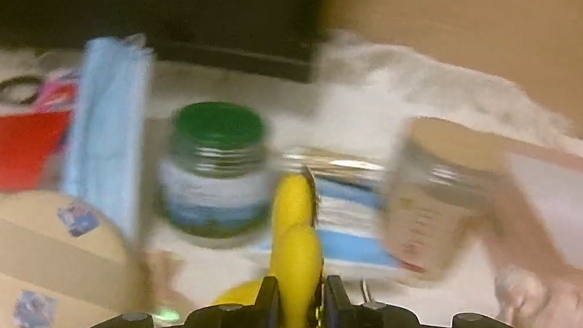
Query: What's the minimum gripper opening that fits around the green-lidded jar at (213, 168)? Tell me briefly.
Result: About 0.071 metres.
Query: For this image, determine the depth of the green-lidded jar at (213, 168). Tell me briefly.
Result: Around 0.266 metres.
